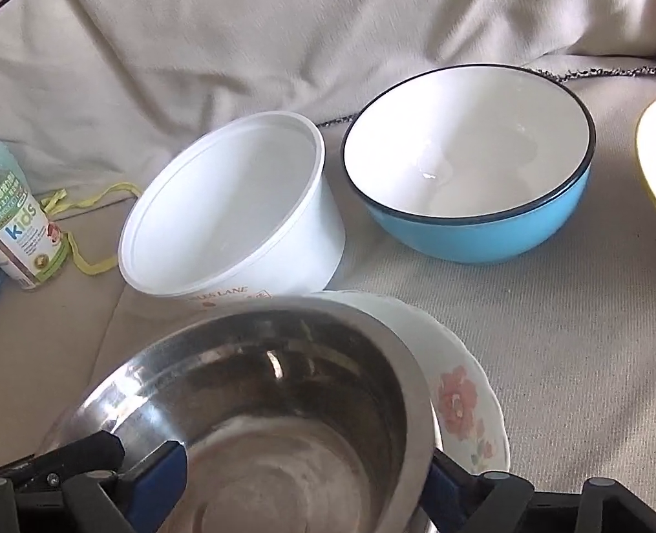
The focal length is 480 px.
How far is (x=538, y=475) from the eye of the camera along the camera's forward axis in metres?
0.188

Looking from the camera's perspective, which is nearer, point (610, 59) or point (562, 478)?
point (562, 478)

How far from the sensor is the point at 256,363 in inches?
7.13

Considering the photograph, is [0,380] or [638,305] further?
[0,380]

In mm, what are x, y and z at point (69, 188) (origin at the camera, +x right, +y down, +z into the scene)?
(-342, -115, 578)

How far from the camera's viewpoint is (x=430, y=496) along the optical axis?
0.338ft

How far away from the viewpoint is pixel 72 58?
1.453 ft

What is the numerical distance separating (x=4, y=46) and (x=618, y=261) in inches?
24.28

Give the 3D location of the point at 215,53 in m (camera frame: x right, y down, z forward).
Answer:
(-0.105, -0.211, 0.431)

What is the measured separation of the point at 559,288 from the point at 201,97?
0.395 m

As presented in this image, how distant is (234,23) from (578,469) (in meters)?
0.435

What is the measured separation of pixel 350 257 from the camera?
12.10 inches

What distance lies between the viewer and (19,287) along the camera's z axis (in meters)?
0.484

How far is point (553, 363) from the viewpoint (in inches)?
8.59

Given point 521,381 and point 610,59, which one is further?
point 610,59

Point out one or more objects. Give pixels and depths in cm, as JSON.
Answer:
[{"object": "white floral-print ceramic plate", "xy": [468, 398], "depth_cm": 19.2}]

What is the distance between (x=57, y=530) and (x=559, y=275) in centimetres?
25.6

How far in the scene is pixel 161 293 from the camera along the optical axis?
0.799ft
